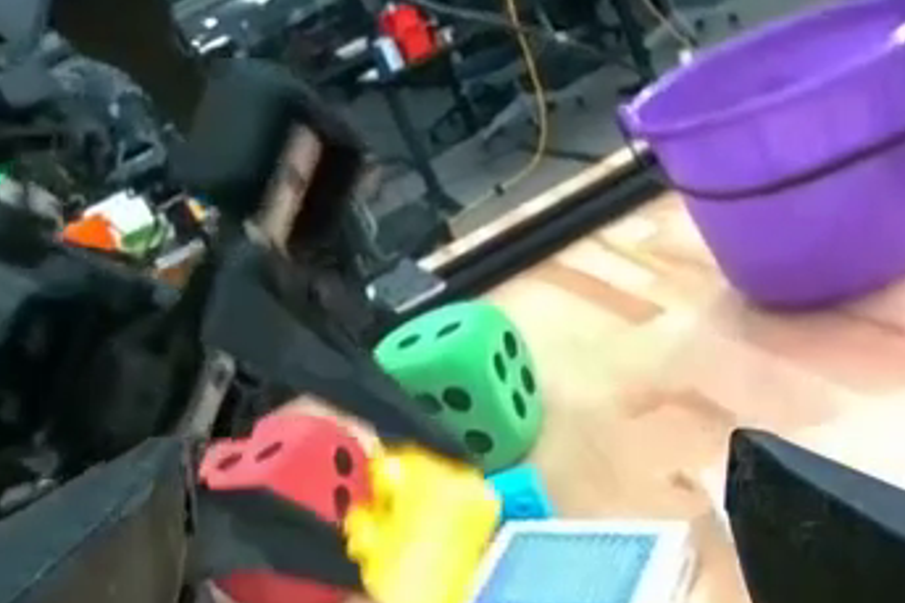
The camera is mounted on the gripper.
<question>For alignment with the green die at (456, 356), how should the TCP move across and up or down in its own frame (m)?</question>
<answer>Right 0.022 metres; down 0.119 metres</answer>
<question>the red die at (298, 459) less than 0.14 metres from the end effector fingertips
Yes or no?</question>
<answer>No</answer>
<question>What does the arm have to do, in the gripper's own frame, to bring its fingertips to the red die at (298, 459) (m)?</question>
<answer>Left 0.060 metres; down 0.159 metres; forward 0.293 metres</answer>
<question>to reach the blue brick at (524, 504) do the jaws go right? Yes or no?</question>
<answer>Yes</answer>
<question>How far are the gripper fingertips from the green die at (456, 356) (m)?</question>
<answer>About 0.356 metres</answer>
